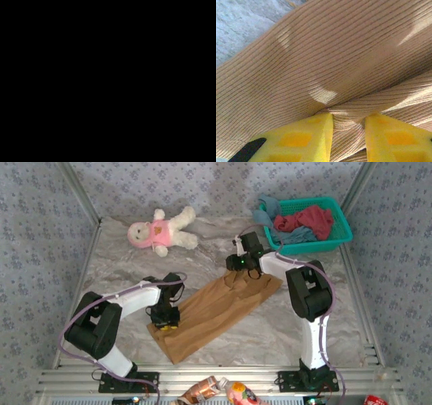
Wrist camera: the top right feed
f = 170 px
Query: What left/right and up/down correction puts the ribbed tan cloth at <369, 38> dead ahead of the jaws?
Result: right: 0.3 in, then up: 1.9 in
